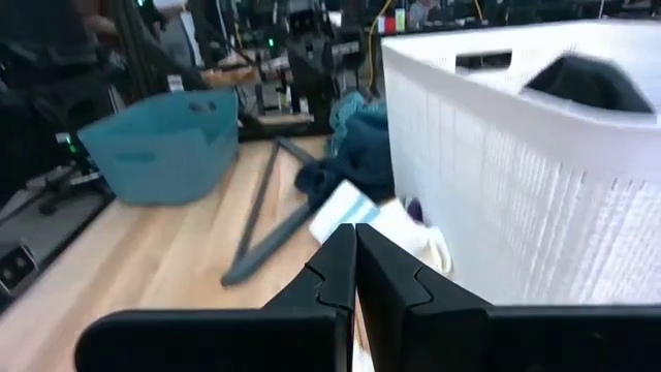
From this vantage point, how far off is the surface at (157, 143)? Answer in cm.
Around 46.7 cm
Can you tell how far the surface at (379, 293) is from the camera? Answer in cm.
Around 7.8 cm
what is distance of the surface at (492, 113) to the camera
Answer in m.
Around 0.190 m
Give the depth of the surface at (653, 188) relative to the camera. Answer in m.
Around 0.129 m
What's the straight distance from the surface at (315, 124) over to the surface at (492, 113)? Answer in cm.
Around 60.1 cm
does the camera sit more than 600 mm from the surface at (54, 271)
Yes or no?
No
